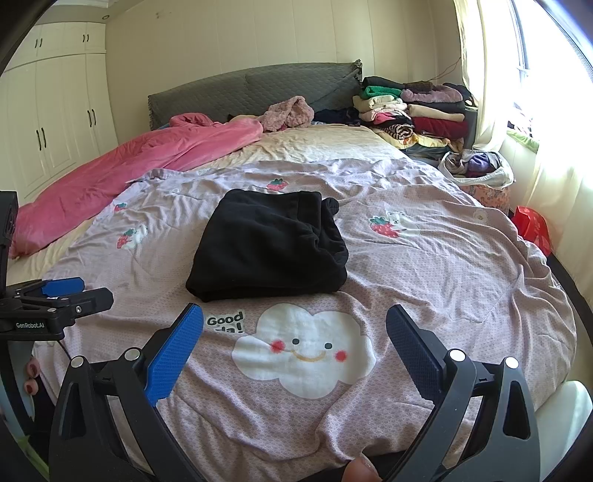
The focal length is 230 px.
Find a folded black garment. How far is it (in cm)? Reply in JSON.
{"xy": [271, 247], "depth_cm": 27.0}
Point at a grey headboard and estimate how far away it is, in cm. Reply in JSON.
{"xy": [256, 89], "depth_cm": 173.0}
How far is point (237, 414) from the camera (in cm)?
16.4
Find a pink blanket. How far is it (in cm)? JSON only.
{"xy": [130, 167], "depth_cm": 76.9}
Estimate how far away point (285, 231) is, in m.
0.291
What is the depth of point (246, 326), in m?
0.238
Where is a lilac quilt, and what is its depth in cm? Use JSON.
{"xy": [445, 267], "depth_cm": 28.6}
